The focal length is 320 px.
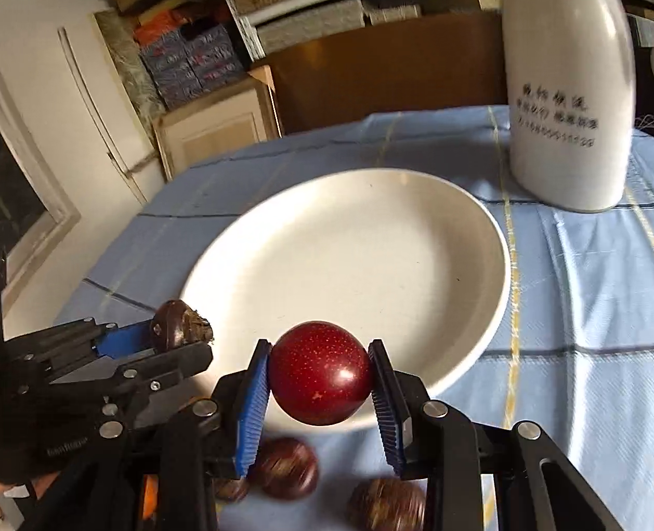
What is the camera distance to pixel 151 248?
0.434 m

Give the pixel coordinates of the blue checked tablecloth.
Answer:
(605, 304)

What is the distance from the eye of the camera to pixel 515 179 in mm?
298

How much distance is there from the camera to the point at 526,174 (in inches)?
10.68

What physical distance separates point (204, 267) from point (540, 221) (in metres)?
0.318

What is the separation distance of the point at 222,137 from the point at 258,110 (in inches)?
8.25

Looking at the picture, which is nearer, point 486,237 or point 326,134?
point 486,237

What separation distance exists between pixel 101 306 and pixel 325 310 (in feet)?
1.109

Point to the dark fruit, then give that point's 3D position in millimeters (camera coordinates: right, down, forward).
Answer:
(177,330), at (-84, 36, 163)

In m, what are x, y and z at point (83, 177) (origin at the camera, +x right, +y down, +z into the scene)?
(-1.028, -0.376, 1.030)

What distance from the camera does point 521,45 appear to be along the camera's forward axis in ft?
0.627

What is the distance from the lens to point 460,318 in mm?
194

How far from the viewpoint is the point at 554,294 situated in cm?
19.3

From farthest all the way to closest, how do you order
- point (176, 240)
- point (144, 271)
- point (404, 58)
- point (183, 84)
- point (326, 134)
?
point (183, 84) → point (404, 58) → point (326, 134) → point (176, 240) → point (144, 271)

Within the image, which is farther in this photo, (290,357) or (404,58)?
(404,58)

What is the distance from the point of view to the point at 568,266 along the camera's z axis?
20.3 cm

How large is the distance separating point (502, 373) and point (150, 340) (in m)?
0.223

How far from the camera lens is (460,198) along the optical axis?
25.3 cm

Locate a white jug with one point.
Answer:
(569,70)

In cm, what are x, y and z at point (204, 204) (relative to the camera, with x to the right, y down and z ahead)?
(-19.4, -9.6, 47.7)
